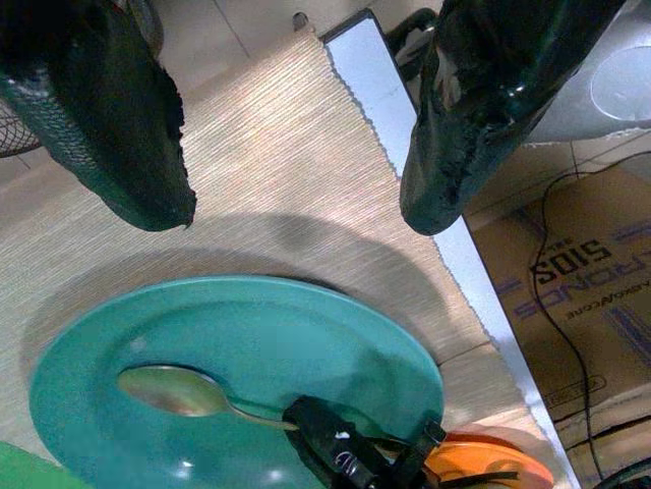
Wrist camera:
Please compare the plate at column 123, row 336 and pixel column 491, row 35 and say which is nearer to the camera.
pixel column 491, row 35
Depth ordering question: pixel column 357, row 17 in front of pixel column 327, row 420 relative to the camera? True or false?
true
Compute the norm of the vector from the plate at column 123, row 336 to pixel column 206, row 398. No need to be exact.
7 cm
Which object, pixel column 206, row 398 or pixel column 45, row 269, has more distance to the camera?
pixel column 206, row 398
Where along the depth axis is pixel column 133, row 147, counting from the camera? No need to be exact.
7 cm
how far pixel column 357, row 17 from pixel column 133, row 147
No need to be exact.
12 cm
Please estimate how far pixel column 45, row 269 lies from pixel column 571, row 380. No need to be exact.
73 cm
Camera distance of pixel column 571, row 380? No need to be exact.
66 cm
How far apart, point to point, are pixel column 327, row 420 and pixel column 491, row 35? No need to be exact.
24 cm
